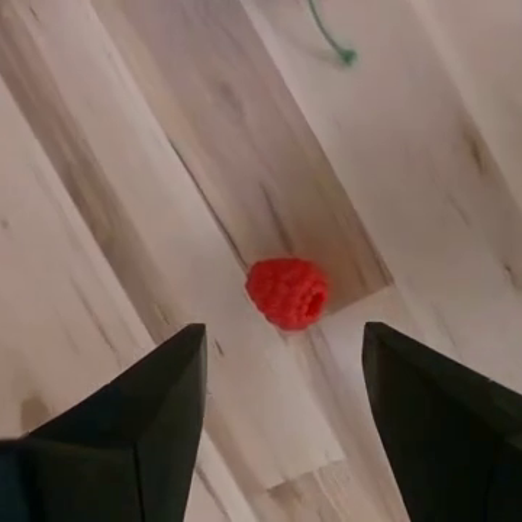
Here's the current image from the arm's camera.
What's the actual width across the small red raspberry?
Around 2.5 centimeters across.
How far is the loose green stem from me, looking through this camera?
Looks like 14.9 centimeters.
